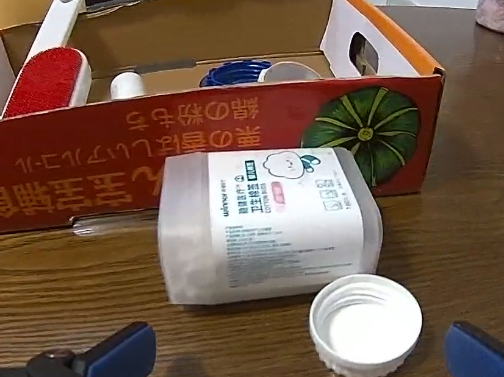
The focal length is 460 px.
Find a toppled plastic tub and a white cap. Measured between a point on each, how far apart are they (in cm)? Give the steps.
Toppled plastic tub: pixel (269, 226), depth ≈ 16.3 cm
White cap: pixel (365, 335), depth ≈ 15.9 cm
Difference in the image plane ≈ 5.2 cm
Depth difference = 16.3 - 15.9 = 0.4 cm
Straight-line distance = √(difference in the image plane² + depth difference²) = √(5.2² + 0.4²) = 5.2 cm
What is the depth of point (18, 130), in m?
0.18
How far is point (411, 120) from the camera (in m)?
0.21
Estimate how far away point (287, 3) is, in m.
0.38
